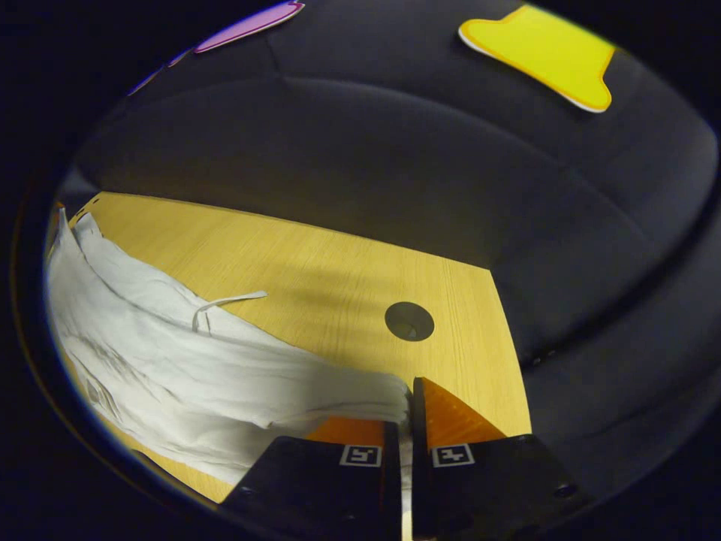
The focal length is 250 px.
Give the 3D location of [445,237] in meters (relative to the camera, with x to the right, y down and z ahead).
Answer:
(0.120, -0.054, 0.324)

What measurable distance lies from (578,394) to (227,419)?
1.708 ft

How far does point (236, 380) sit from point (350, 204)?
26.5 cm

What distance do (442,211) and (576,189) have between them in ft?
0.585

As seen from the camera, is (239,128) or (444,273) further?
(444,273)

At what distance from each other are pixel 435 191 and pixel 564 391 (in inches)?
18.06

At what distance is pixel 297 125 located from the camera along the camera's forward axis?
0.694ft

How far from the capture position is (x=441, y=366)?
219 mm

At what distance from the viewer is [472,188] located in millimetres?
237

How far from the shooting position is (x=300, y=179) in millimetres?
282

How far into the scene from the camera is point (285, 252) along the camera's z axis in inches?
12.61

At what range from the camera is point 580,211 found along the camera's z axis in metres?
0.200

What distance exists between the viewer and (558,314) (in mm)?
315

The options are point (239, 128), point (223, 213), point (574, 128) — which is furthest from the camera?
point (223, 213)

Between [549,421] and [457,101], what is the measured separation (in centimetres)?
59.6

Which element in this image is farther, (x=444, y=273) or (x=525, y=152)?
(x=444, y=273)

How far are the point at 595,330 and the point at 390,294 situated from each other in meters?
0.369

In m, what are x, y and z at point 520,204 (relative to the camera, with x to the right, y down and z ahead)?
(0.186, -0.094, 0.230)

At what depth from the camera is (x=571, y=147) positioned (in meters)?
0.143

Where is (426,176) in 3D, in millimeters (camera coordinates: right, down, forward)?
(70, -120, 241)

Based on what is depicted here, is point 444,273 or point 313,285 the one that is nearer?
point 313,285

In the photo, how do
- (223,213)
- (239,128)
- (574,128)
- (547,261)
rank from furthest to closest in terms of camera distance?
1. (223,213)
2. (547,261)
3. (239,128)
4. (574,128)

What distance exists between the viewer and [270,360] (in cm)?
18.3
